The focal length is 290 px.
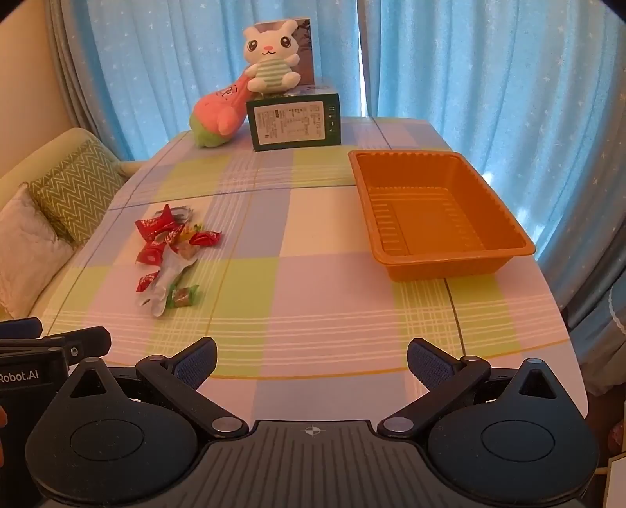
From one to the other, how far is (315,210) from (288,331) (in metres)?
0.22

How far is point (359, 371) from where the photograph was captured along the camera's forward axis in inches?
11.08

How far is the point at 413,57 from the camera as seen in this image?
0.67 m

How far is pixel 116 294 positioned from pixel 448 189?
0.58 m

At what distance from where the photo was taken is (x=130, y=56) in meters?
0.84

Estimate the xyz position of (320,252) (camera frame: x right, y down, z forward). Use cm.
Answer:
(1.2, -2.5, 40.0)

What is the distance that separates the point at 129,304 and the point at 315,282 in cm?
26.4

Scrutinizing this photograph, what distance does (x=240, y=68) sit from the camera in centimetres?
83.4

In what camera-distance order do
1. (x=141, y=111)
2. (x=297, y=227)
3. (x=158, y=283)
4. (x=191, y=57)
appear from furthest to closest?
1. (x=141, y=111)
2. (x=191, y=57)
3. (x=297, y=227)
4. (x=158, y=283)

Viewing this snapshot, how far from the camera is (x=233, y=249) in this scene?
41.7cm

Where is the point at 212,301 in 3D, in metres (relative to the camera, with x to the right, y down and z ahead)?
(-0.124, 0.038, 0.355)

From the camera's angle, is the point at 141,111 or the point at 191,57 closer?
the point at 191,57

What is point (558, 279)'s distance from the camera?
3.307 feet

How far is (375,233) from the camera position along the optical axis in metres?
0.32

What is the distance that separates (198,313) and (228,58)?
0.92 m

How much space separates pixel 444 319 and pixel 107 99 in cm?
165.6

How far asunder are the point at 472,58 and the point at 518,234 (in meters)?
0.67

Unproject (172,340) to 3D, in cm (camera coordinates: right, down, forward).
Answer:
(-16.6, 8.3, 31.7)

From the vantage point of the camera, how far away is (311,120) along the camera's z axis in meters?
0.58

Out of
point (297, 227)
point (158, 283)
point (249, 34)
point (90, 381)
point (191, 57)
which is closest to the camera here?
point (90, 381)

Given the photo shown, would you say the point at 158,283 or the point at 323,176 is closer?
the point at 158,283

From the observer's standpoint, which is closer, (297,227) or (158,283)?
(158,283)

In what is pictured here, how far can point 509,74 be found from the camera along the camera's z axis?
1.877 feet
